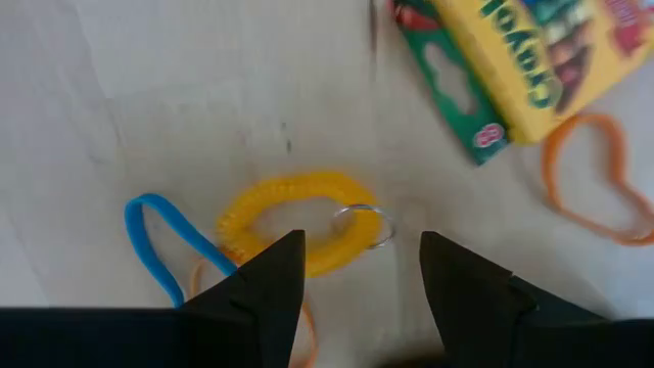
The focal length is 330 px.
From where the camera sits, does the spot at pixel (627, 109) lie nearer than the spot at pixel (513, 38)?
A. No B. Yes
A
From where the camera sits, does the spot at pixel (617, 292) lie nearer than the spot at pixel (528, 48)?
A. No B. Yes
A
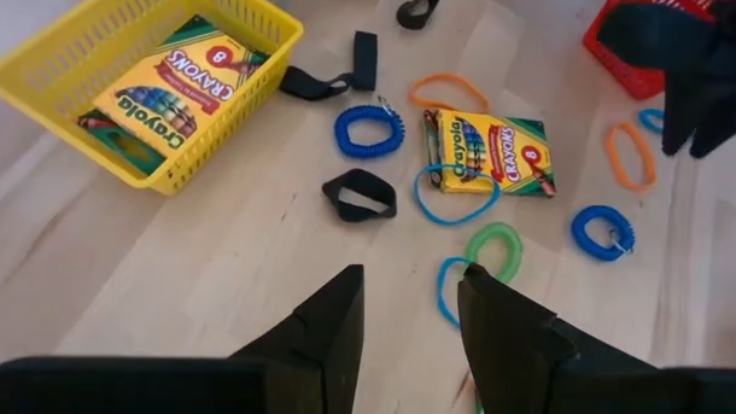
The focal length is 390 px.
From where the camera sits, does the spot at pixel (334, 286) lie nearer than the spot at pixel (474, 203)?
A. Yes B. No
A
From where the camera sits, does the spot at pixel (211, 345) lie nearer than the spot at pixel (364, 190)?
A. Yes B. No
A
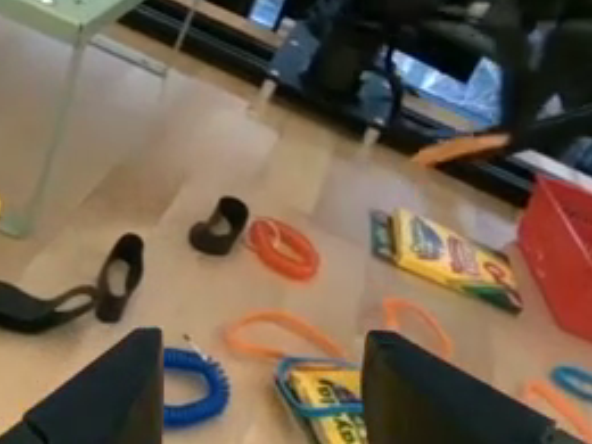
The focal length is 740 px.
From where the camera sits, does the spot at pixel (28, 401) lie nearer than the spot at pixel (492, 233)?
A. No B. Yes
B
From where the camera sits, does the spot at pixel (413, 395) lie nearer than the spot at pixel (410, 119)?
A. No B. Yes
B
